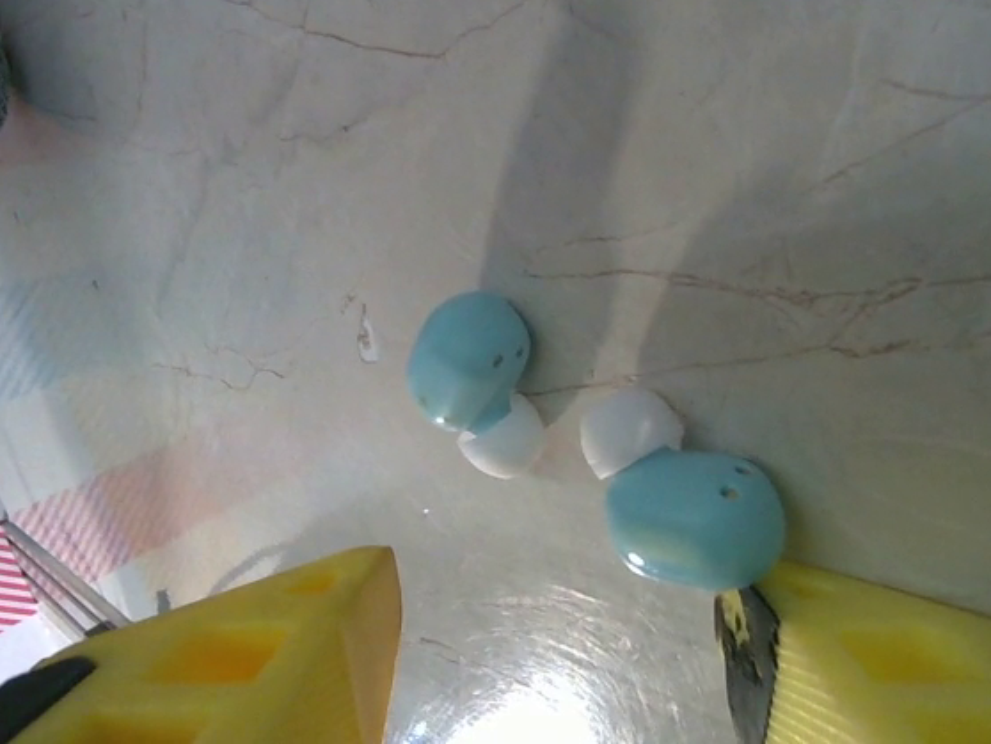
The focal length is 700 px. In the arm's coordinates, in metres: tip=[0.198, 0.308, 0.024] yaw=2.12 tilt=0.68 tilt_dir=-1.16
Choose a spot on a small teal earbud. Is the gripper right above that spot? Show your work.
Small teal earbud: at (697, 521)
Spot straight below the gripper: (616, 533)
Gap right in the picture ≈ 0.017 m
Gap up in the picture ≈ 0.016 m
Picture right, in the arm's axes = (cos(yaw), sin(yaw)) = (cos(2.12), sin(2.12)) = (-0.522, 0.853)
Picture up, in the arm's axes = (-sin(yaw), cos(yaw)) = (-0.853, -0.522)
Move = gap right × picture right + gap up × picture up = 0.017 × (-0.522, 0.853) + 0.016 × (-0.853, -0.522) = (-0.023, 0.006) m
Goal = tip + move = (0.198, 0.308) + (-0.023, 0.006) = (0.175, 0.314) m
Distance to move = √((-0.023)² + 0.006²) = 0.024 m
Lined up (within 0.02 m)? 0.024 ≥ 0.02, so no
